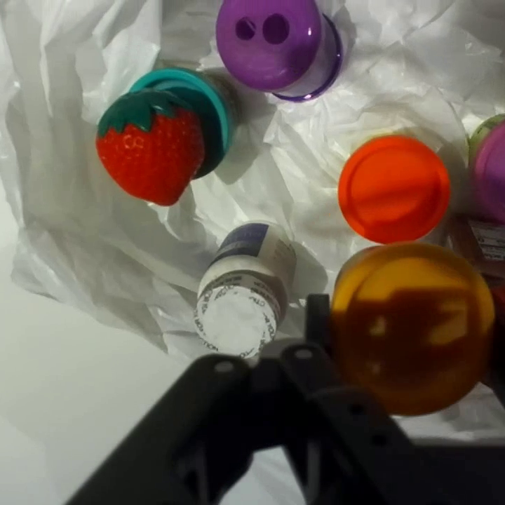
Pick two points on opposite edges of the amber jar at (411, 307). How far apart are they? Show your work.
True span: about 4.9 cm
Opposite edges: (406, 242), (420, 414)
Span in pixels = sqrt((420 - 406)^2 + (414 - 242)^2) = 173 px
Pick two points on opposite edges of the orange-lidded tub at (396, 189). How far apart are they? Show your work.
True span: about 5.1 cm
Opposite edges: (338, 196), (450, 181)
Span in pixels = sqrt((450 - 338)^2 + (196 - 181)^2) = 113 px
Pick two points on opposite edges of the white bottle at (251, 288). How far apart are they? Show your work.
True span: about 4.4 cm
Opposite edges: (201, 278), (289, 297)
Span in pixels = sqrt((289 - 201)^2 + (297 - 278)^2) = 90 px
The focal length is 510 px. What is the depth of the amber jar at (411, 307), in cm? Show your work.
Distance = focal length * true span / span in pixels = 510 * 4.9 / 173 = 14.4 cm
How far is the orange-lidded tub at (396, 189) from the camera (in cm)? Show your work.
Distance = focal length * true span / span in pixels = 510 * 5.1 / 113 = 23.0 cm
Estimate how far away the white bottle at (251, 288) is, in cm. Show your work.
Distance = focal length * true span / span in pixels = 510 * 4.4 / 90 = 24.9 cm
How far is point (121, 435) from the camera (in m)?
0.40
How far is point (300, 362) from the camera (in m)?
0.12
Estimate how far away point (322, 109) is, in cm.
27.0
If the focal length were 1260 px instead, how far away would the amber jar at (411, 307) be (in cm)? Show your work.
Distance = focal length * true span / span in pixels = 1260 * 4.9 / 173 = 35.7 cm
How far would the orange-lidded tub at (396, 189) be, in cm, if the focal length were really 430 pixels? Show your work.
Distance = focal length * true span / span in pixels = 430 * 5.1 / 113 = 19.4 cm
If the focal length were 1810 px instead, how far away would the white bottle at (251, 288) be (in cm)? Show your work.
Distance = focal length * true span / span in pixels = 1810 * 4.4 / 90 = 88.5 cm
